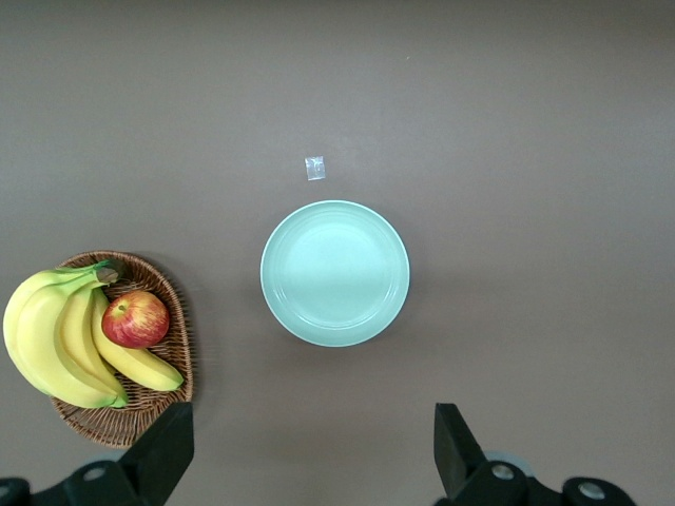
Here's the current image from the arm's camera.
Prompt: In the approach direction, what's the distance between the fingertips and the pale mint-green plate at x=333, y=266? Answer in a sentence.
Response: To be level with the pale mint-green plate at x=333, y=266, the gripper must still advance 0.40 meters.

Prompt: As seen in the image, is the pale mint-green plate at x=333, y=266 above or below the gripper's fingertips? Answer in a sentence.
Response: In the image, the pale mint-green plate at x=333, y=266 is above the gripper's fingertips.

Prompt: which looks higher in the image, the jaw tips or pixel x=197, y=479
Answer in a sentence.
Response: The jaw tips are higher in the image.

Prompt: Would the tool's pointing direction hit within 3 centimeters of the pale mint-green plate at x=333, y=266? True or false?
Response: true

